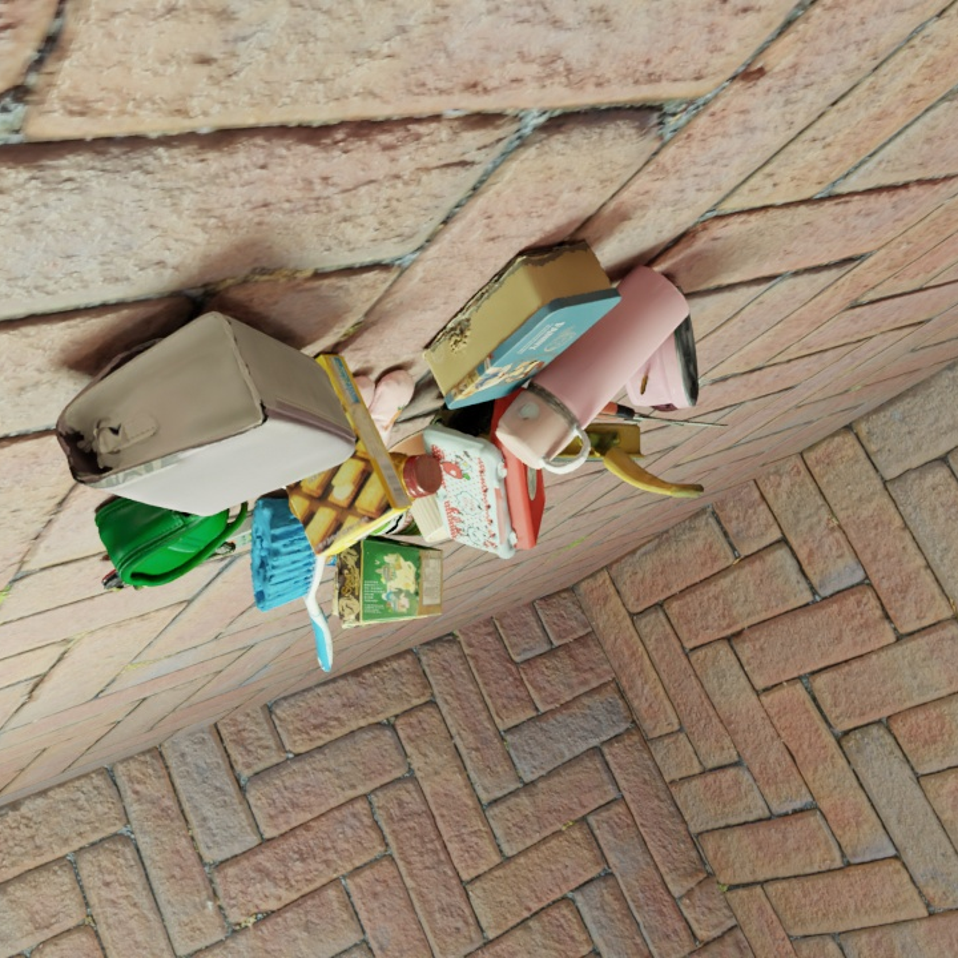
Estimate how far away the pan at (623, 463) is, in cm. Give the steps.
Opposite edges: (572, 439), (704, 490)
Actual size parallel to the image plane: about 15.0 cm
Size in pixels = sqrt((704 - 572)^2 + (490 - 439)^2) = 142 px
Focal length: about 1220 px
Distance from the camera = focal length * actual size / size in pixels = 1220 * 15.0 / 142 = 128.9 cm
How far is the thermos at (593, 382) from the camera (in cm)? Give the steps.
Opposite edges: (683, 294), (527, 466)
Actual size parallel to the image plane: about 20.6 cm
Size in pixels = sqrt((683 - 527)^2 + (466 - 294)^2) = 232 px
Distance from the camera = focal length * actual size / size in pixels = 1220 * 20.6 / 232 = 108.3 cm
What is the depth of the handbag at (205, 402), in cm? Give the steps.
Opposite edges: (71, 473), (326, 371)
Actual size parallel to the image plane: about 19.2 cm
Size in pixels = sqrt((326 - 71)^2 + (473 - 371)^2) = 275 px
Distance from the camera = focal length * actual size / size in pixels = 1220 * 19.2 / 275 = 85.2 cm
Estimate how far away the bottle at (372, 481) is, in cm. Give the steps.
Opposite edges: (290, 504), (438, 463)
Actual size parallel to the image plane: about 15.2 cm
Size in pixels = sqrt((438 - 290)^2 + (504 - 463)^2) = 154 px
Distance from the camera = focal length * actual size / size in pixels = 1220 * 15.2 / 154 = 120.4 cm
